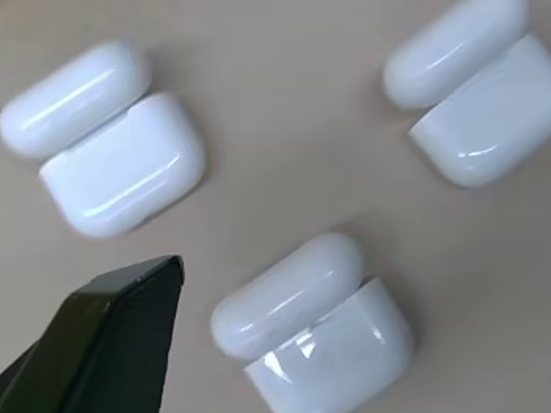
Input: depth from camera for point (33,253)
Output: 184 millimeters
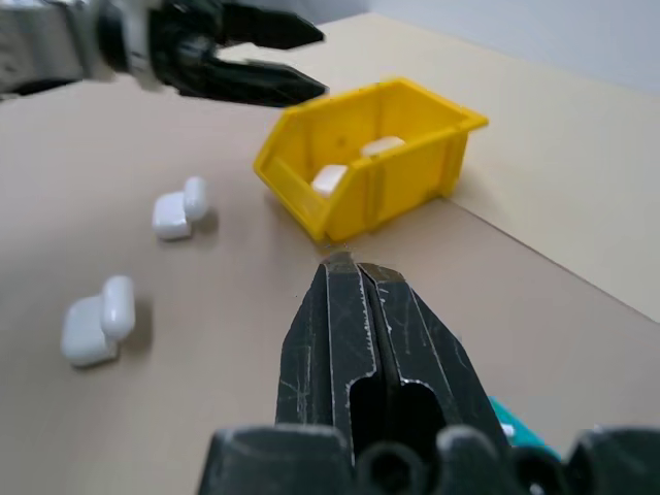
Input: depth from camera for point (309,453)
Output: 44 millimeters
